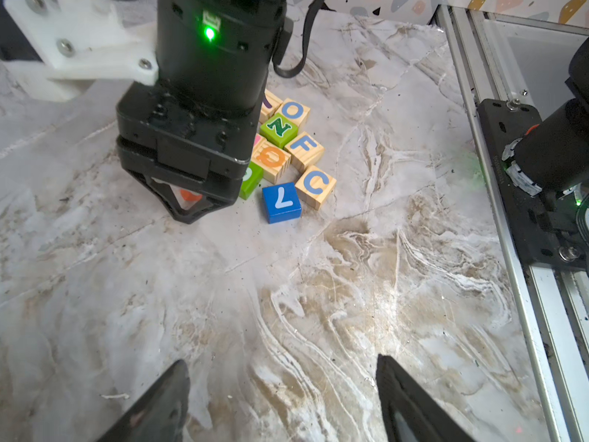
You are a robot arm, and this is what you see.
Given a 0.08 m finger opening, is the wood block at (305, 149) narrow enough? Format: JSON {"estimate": true}
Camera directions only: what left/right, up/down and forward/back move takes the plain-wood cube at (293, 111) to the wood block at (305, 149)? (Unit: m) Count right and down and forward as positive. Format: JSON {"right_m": 0.011, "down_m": 0.044, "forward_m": -0.019}
